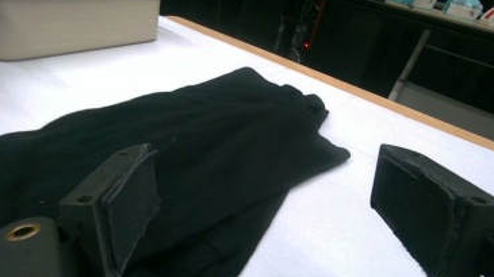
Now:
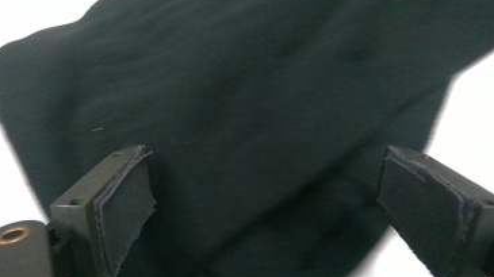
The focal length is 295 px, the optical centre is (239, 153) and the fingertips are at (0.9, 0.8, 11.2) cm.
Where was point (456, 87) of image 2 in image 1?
[289, 196]
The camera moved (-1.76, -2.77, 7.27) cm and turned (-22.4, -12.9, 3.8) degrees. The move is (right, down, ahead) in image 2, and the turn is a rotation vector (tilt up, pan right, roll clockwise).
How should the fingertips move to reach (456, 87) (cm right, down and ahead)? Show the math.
Match in image 1: (289, 196)
Lens distortion: small
Without the rotation = (289, 196) rotated by (22.4, 12.9, -3.8) degrees = (363, 71)
Shift in x = 363 − 456 = -93 px
Pixels from centre = 363 − 239 = 124 px
Depth = (focal length × move right − pixels from centre × move ahead) ÷ shift = (295 × (-1.76) − 124 × 7.27) ÷ (-93) = (-519.2 − 901.48) ÷ (-93) = -1420.68 ÷ (-93) = 15.3 cm
Right of the camera ≈ 11.4 cm
Down from the camera ≈ -3.5 cm
Offset = (right, down, depth) − fingertips = (11.4, -3.5, 15.3) − (0.9, 0.8, 11.2) = (10.5, -4.3, 4.1) cm
Would closing now pinch that exact spot? no
